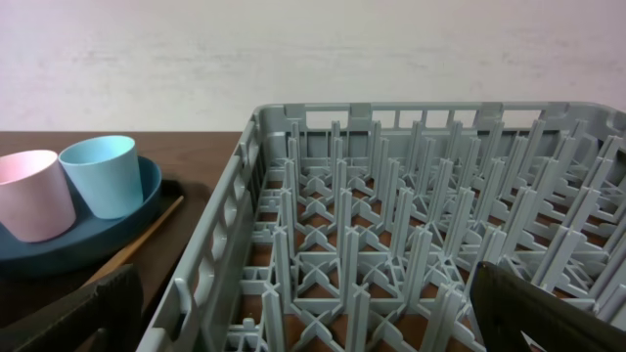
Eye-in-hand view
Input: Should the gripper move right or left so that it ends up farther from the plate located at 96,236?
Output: Right
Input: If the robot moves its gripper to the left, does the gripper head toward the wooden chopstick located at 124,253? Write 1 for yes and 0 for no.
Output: 1
